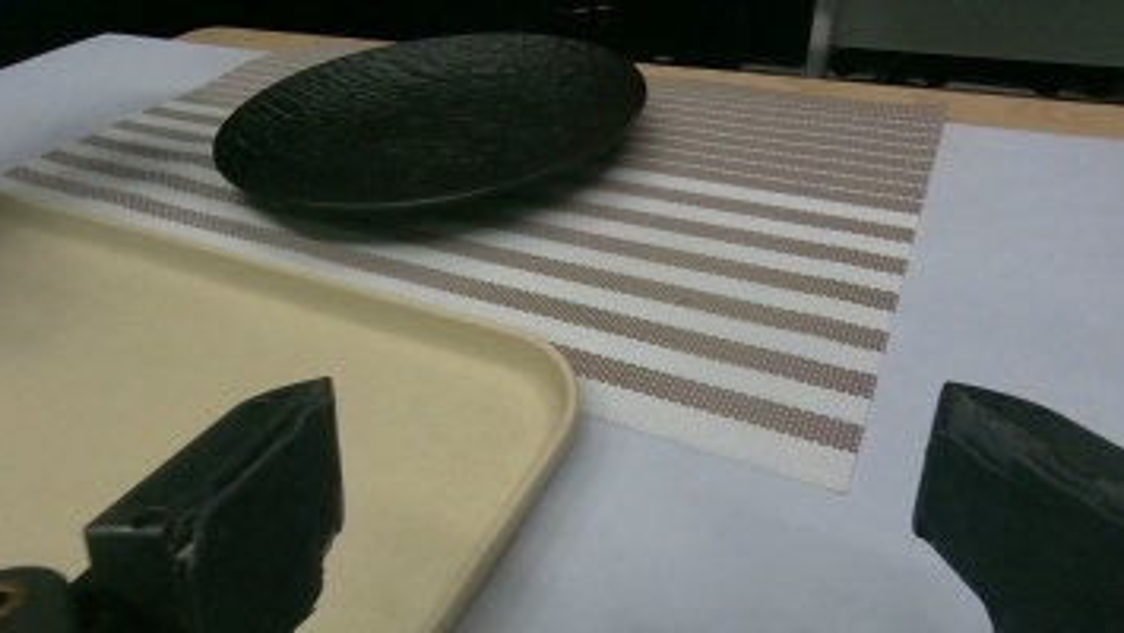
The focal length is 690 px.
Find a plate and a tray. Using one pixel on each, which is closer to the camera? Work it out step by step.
Plate: at (429, 121), depth ≈ 35.7 cm
Tray: at (87, 333), depth ≈ 25.0 cm
Comparison: 25.0 < 35.7
Closer: tray
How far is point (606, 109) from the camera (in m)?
0.330
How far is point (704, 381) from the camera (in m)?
0.210
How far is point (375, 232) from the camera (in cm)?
29.2
